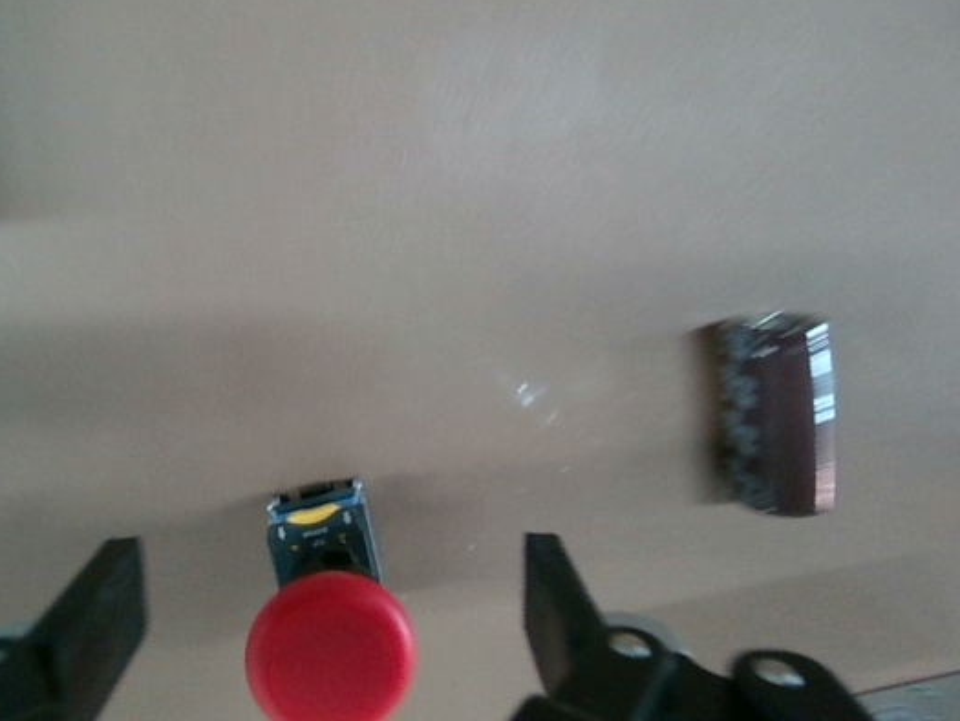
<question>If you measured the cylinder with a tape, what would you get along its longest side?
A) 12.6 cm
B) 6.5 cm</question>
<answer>B</answer>
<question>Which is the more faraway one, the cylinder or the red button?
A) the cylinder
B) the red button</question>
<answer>A</answer>
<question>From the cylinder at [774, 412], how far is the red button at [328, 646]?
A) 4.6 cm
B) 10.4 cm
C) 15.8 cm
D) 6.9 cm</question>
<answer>C</answer>
